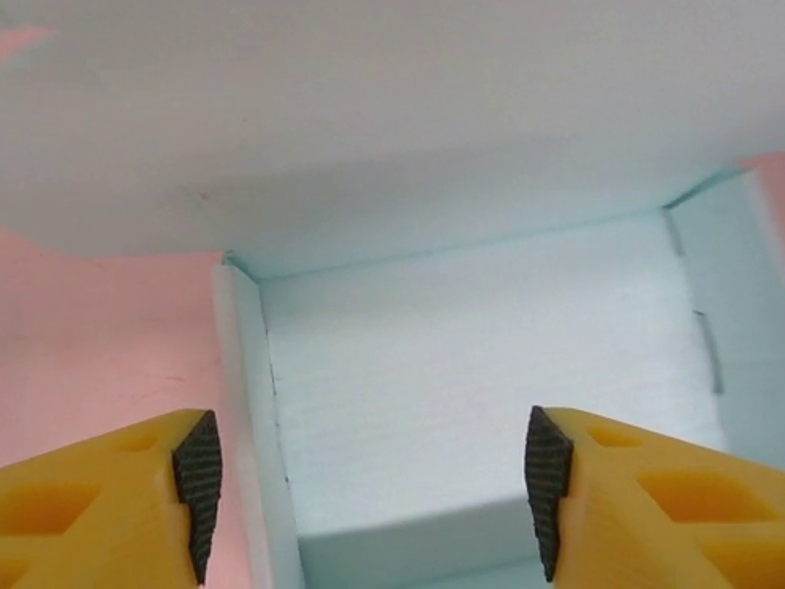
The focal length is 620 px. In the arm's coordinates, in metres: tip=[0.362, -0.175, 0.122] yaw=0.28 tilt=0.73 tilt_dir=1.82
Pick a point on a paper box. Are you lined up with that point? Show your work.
Paper box: at (511, 236)
Spot straight below the gripper: (365, 411)
Gap right in the picture ~ 0.049 m
Gap up in the picture ~ 0.056 m
Picture right, in the arm's axes = (cos(yaw), sin(yaw)) = (cos(0.28), sin(0.28)) = (0.961, 0.276)
Picture up, in the arm's axes = (-sin(yaw), cos(yaw)) = (-0.276, 0.961)
Move = gap right * picture right + gap up * picture up = 0.049 * (0.961, 0.276) + 0.056 * (-0.276, 0.961) = (0.032, 0.067) m
Target = tip + move = (0.362, -0.175) + (0.032, 0.067) = (0.394, -0.108) m
Distance to move = sqrt(0.032**2 + 0.067**2) = 0.074 m
Lined up (within 0.02 m)? 0.074 >= 0.02, so no
